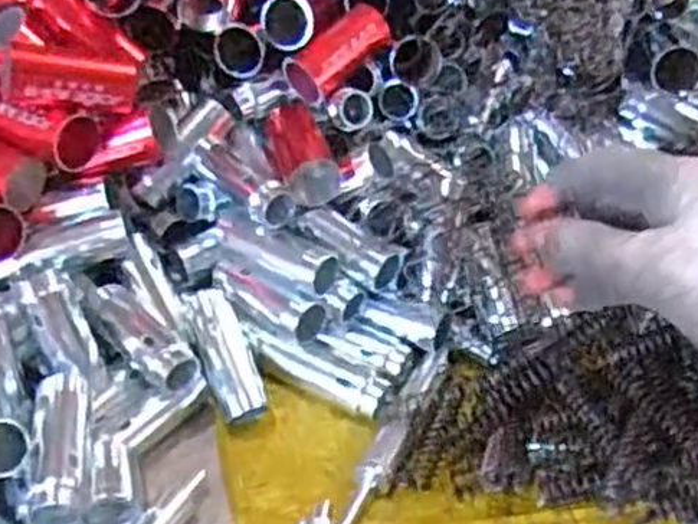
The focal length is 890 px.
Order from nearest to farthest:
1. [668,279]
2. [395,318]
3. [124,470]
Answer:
1. [668,279]
2. [124,470]
3. [395,318]

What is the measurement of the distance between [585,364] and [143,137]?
0.257 m

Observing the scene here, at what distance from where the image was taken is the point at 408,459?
439 millimetres

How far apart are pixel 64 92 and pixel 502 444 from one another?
27.7 cm

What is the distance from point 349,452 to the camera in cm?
44.8

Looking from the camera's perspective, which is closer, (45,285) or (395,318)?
(45,285)

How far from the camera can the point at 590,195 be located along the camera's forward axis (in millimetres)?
395

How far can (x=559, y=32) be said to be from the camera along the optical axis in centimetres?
54.8

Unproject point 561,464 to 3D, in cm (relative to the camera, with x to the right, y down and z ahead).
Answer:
(10.3, 9.8, 42.6)

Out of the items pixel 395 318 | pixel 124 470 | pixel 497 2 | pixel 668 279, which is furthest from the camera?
pixel 497 2

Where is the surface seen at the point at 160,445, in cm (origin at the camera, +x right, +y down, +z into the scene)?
(-9.5, 9.2, 45.1)

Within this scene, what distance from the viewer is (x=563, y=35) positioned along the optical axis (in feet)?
1.795

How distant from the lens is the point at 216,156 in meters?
0.502

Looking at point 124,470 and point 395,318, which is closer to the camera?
point 124,470

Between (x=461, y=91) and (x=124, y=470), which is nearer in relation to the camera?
(x=124, y=470)

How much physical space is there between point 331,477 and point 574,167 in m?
0.189

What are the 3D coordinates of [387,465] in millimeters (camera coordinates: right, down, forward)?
(19, 98, 427)

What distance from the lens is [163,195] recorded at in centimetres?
50.1

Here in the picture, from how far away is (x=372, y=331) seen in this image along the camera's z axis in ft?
1.601

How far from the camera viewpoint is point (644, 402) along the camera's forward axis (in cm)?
42.6

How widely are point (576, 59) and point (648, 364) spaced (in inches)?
8.27

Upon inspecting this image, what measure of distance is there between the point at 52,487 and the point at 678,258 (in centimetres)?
27.7

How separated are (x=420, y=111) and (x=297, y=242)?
13.1 centimetres
